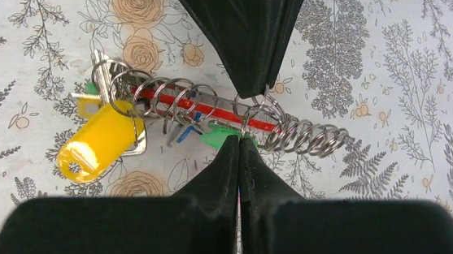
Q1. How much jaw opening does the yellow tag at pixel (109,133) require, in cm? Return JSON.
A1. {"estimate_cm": 2.3}

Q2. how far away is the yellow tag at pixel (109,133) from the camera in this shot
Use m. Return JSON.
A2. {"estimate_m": 0.163}

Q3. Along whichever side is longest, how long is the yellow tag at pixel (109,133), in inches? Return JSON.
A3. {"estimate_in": 1.6}

